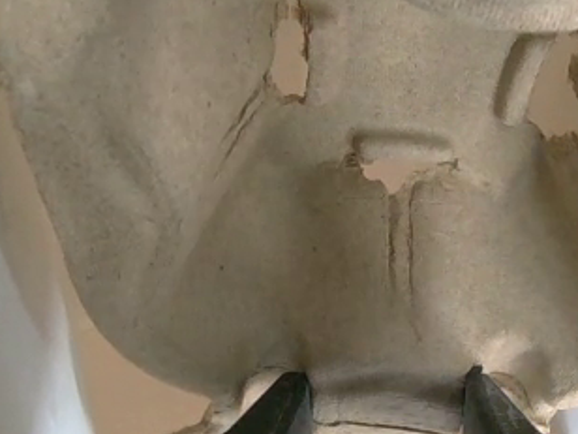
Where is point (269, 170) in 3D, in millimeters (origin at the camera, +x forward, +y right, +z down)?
(141, -3, -9)

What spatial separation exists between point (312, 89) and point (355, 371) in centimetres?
5.2

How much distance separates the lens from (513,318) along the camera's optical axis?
0.136m

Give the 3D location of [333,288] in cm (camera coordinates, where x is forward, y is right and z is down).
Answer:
(14.0, 0.8, 1.4)

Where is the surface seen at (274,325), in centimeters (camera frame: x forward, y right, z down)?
(13.9, -0.2, 2.0)

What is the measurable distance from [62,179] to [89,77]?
15 millimetres

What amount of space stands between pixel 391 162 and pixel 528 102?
28 mm

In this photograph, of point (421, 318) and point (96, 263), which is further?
point (421, 318)

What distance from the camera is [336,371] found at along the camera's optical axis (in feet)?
0.446

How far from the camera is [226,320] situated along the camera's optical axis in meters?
0.136

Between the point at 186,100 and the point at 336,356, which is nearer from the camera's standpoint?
the point at 186,100

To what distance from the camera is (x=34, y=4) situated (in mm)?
86

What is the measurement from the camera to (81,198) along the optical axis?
0.104 metres

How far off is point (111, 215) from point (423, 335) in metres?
0.061

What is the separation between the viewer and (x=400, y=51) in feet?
0.420

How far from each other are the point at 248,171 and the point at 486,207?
46 mm

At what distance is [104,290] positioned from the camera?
0.386 feet

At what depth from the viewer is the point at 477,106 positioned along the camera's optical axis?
0.440 ft

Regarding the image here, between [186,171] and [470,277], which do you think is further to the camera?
[470,277]

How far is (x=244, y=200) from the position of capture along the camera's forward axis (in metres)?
0.138

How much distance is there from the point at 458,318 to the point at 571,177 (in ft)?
0.110
